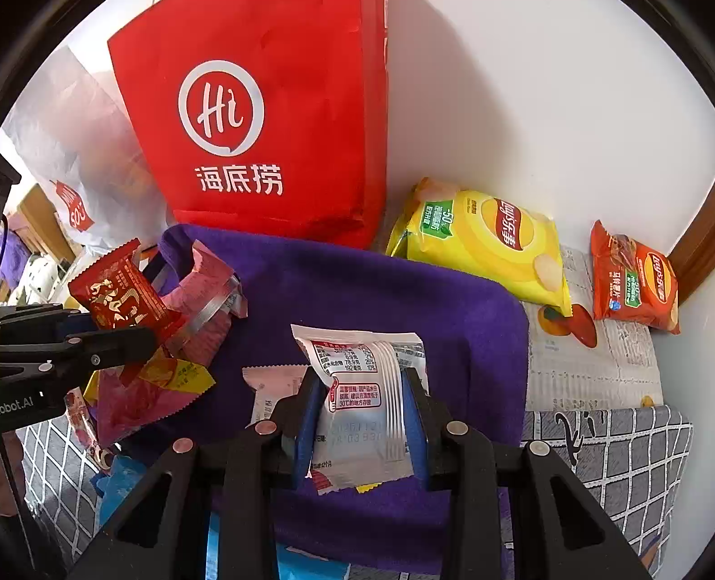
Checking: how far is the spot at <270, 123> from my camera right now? ~0.160 m
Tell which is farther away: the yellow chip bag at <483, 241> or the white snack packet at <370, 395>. the yellow chip bag
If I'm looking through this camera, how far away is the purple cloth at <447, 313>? ~0.211 m
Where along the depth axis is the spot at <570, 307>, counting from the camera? ~0.211 m
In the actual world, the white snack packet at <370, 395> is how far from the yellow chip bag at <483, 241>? ~0.182 m
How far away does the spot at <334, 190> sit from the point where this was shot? ~0.194 m
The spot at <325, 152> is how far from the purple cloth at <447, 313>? ~0.150 m
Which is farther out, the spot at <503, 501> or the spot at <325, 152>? the spot at <325, 152>
